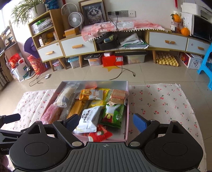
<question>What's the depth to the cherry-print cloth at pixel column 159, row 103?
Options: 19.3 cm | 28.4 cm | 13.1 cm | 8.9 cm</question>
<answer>28.4 cm</answer>
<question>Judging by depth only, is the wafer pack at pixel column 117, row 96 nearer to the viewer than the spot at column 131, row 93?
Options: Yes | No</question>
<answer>Yes</answer>
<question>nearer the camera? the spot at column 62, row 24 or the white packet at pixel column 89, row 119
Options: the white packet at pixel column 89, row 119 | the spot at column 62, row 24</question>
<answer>the white packet at pixel column 89, row 119</answer>
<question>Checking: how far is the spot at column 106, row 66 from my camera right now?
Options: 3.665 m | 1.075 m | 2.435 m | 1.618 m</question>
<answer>1.075 m</answer>
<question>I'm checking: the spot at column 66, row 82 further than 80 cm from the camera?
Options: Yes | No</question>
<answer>No</answer>
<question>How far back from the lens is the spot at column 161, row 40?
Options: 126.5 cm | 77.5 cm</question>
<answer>77.5 cm</answer>
